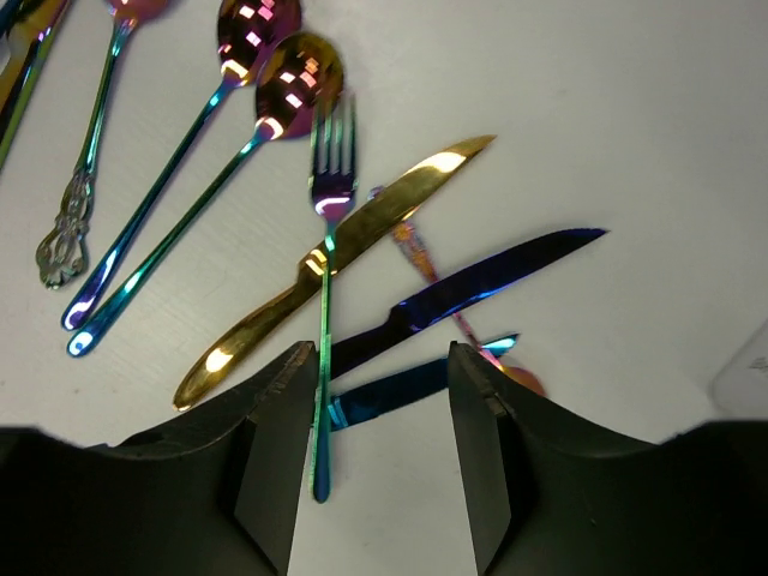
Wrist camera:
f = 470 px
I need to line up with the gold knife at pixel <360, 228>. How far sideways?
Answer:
left by 1.1 centimetres
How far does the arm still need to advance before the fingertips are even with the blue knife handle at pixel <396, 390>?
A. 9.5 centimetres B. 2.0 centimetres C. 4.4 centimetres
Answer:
C
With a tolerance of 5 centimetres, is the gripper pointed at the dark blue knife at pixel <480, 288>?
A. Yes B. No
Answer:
B
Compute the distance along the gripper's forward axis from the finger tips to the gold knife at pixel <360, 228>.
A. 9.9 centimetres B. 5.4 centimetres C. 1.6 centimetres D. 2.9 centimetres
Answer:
A
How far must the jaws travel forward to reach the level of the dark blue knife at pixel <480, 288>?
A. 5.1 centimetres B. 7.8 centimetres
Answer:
B
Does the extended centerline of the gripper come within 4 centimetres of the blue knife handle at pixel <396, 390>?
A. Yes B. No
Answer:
B
